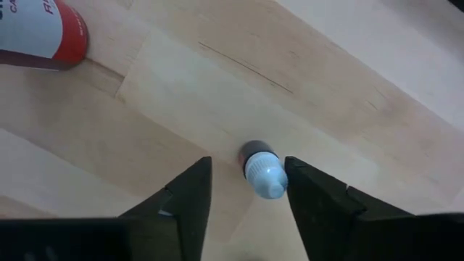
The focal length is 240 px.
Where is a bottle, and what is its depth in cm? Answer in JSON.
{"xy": [264, 174], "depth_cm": 10.3}
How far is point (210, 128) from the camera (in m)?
0.13
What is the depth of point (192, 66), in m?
0.13
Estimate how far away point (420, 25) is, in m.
0.13
